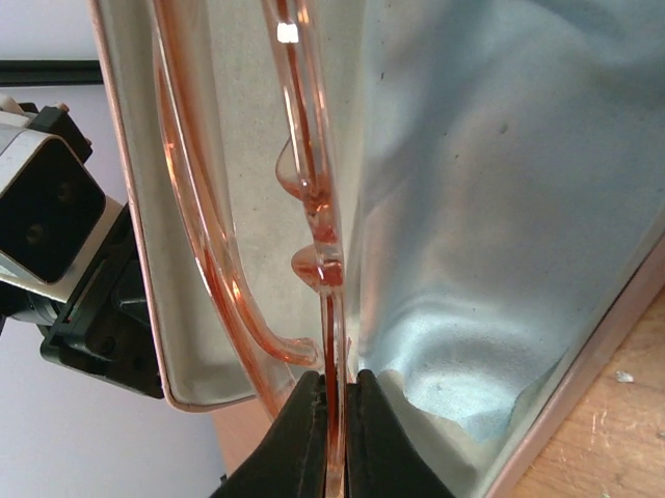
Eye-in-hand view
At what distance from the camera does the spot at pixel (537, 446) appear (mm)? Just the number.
111
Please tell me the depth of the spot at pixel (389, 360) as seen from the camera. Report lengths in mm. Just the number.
161
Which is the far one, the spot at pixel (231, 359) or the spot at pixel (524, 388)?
spot at pixel (231, 359)
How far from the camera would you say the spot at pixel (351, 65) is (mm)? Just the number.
118
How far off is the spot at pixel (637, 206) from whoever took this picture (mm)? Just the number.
79
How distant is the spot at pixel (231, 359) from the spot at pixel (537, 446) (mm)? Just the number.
99
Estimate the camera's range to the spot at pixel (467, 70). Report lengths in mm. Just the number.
105
